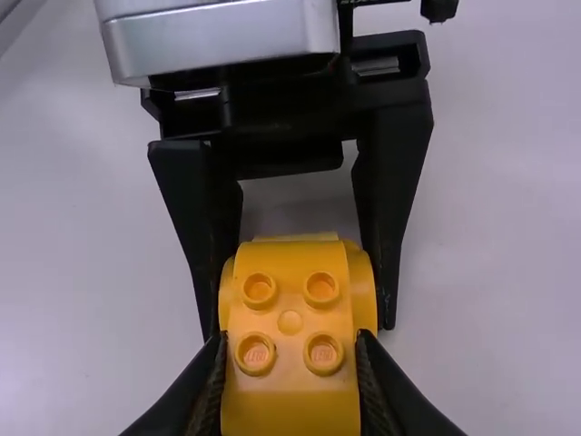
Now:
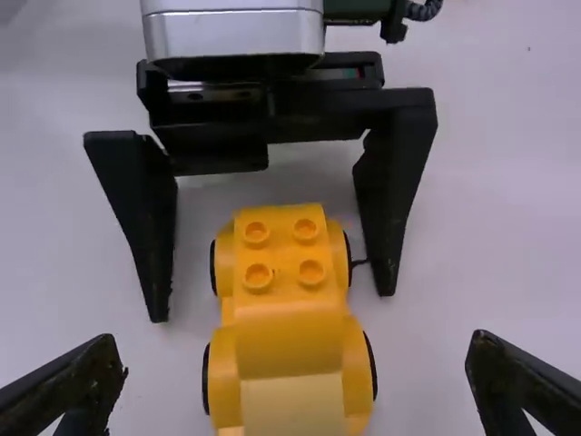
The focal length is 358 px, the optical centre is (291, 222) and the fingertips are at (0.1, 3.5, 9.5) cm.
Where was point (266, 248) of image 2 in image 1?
[270, 309]
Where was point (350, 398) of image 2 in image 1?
out of view
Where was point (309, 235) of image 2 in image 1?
[324, 297]
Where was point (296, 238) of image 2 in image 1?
[309, 299]
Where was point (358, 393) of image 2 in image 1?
out of view
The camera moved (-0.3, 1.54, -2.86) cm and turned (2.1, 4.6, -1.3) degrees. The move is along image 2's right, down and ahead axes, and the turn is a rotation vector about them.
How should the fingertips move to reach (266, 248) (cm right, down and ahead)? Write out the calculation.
Same point in image 1: (270, 309)
Lens distortion: small
Corrected for the turn = (270, 309) rotated by (-2.1, -4.6, 1.3) degrees = (238, 323)
Disparity in y = 323 - 248 = 75 px
Pixels from centre = 323 - 222 = 101 px
Depth = (focal length * move down - pixels from centre * move ahead) / disparity = (358 * 1.54 - 101 * (-2.86)) / 75 = (551.32 - (-288.86)) / 75 = 840.18 / 75 = 11.2 cm
Right of the camera = (x - centre x) * depth / focal length = (266 - 291) * 11.2 / 358 = -0.8 cm
Down from the camera = (y - centre y) * depth / focal length = (248 - 222) * 11.2 / 358 = 0.8 cm
From the fingertips = (right, down, depth) - fingertips = (-0.8, 0.8, 11.2) - (0.1, 3.5, 9.5) = (-0.9, -2.7, 1.7) cm
Between the fingers? no
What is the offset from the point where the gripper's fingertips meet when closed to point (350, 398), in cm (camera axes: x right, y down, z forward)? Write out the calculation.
Same point in image 1: out of view, so can't triangulate
Estimated depth ≈ 10.6 cm
Right of the camera = (x - centre x) * depth / focal length = (350 - 291) * 10.6 / 358 = 1.7 cm
Down from the camera = (y - centre y) * depth / focal length = (398 - 222) * 10.6 / 358 = 5.2 cm
From the fingertips = (right, down, depth) - fingertips = (1.7, 5.2, 10.6) - (0.1, 3.5, 9.5) = (1.6, 1.7, 1.1) cm
Between the fingers? no
